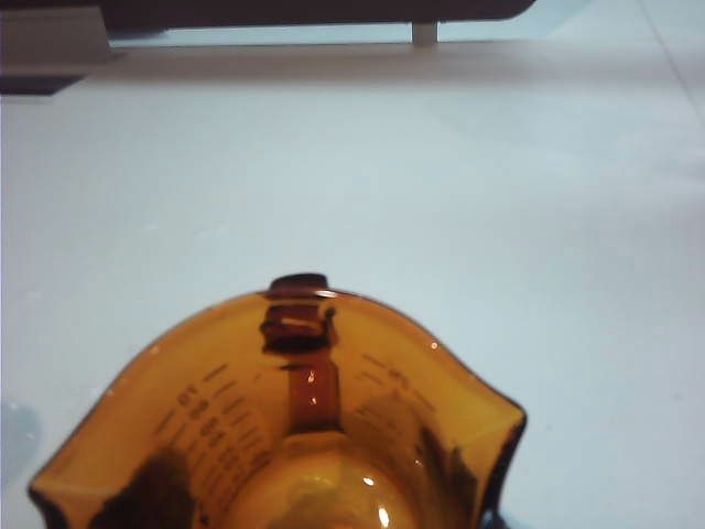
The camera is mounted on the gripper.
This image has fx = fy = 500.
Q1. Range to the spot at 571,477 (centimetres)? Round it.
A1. about 15cm

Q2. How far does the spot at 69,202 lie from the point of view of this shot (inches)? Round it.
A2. about 12in

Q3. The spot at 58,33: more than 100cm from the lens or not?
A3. nope

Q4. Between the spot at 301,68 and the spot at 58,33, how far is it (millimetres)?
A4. about 270mm

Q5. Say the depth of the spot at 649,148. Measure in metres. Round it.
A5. about 0.29m

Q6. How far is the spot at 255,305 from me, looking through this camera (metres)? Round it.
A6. about 0.08m

